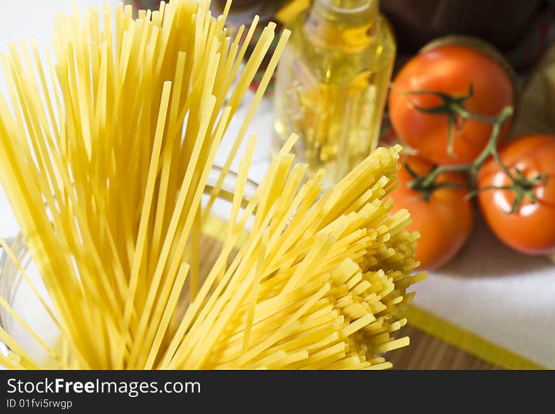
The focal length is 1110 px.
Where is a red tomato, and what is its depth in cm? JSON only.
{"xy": [455, 84], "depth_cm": 59.9}
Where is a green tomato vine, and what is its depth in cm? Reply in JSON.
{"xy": [473, 167], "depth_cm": 59.2}
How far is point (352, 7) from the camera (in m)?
0.561
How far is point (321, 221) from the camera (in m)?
0.390
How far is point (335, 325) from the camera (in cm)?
37.5
